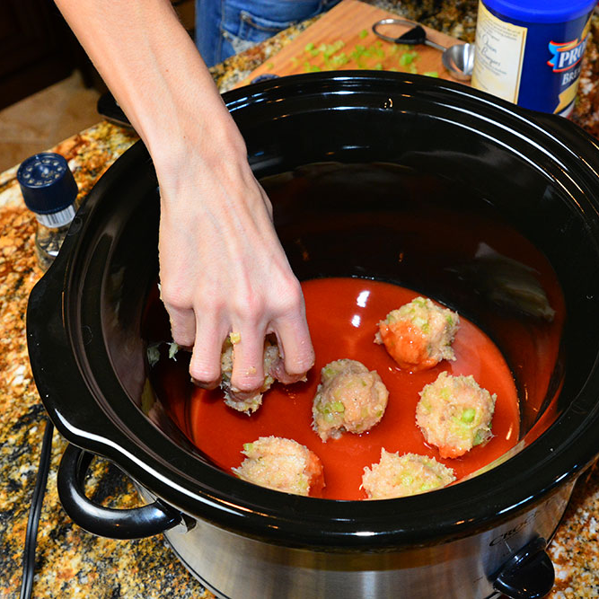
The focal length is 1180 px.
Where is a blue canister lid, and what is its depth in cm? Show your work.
Location: (47, 183)
Edges: (31, 156), (62, 209)
Apparent size = √((62 − 31)² + (209 − 156)²) = 61 px
Real size ≈ 3.6 cm
Distance from the camera = focal length × real size ÷ apparent size = 1180 × 3.6 ÷ 61 = 69.6 cm
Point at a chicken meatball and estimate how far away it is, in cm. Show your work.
Location: (281, 466)
Edges: (242, 452), (323, 478)
Apparent size = √((323 − 242)² + (478 − 452)²) = 85 px
Real size ≈ 4.6 cm
Distance from the camera = focal length × real size ÷ apparent size = 1180 × 4.6 ÷ 85 = 63.9 cm
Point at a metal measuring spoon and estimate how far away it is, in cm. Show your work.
Location: (418, 36)
Edges: (378, 21), (473, 66)
Apparent size = √((473 − 378)² + (66 − 21)²) = 105 px
Real size ≈ 7.7 cm
Distance from the camera = focal length × real size ÷ apparent size = 1180 × 7.7 ÷ 105 = 86.5 cm
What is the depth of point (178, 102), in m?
0.569
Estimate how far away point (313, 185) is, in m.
0.701
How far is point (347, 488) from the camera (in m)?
0.656
